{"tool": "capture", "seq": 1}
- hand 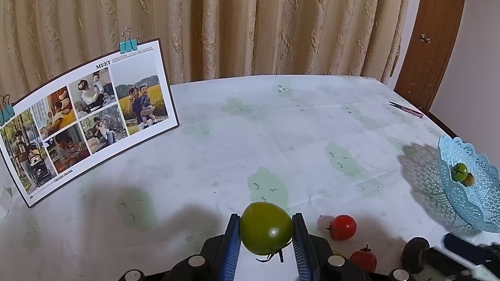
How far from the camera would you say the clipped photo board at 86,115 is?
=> 212 mm
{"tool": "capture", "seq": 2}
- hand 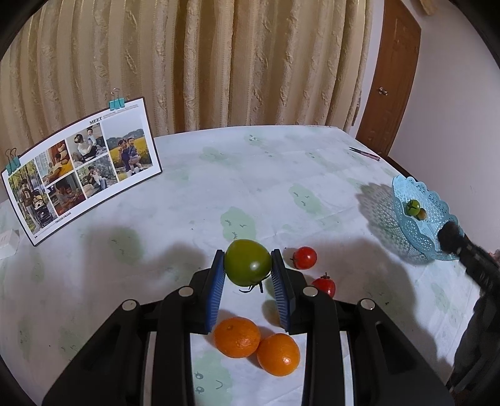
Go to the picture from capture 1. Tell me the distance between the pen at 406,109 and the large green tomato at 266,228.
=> 539 mm
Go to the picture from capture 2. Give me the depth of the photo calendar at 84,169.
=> 217 mm
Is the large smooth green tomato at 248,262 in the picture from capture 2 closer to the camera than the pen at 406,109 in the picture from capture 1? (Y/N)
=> Y
